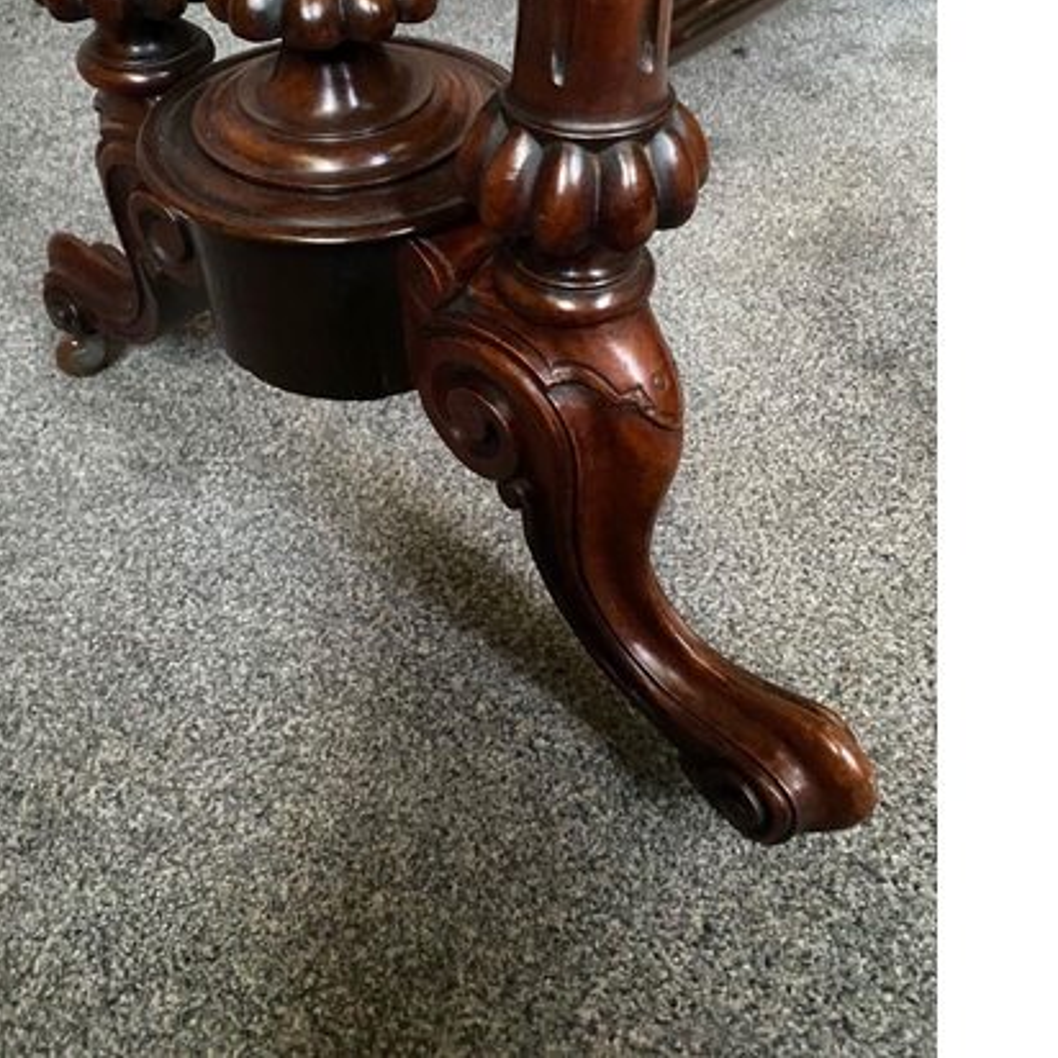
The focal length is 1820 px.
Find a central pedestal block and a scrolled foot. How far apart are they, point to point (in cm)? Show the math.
Central pedestal block: at (317, 199), depth ~ 88.3 cm
Scrolled foot: at (602, 522), depth ~ 86.4 cm
Offset across the image ~ 20.8 cm
Depth offset = 88.3 - 86.4 = 1.9 cm
Straight-line distance = sqrt(offset across the image**2 + depth offset**2) = sqrt(20.8**2 + 1.9**2) = 20.9 cm
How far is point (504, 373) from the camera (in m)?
0.83
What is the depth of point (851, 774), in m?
0.84
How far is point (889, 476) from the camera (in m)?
1.14
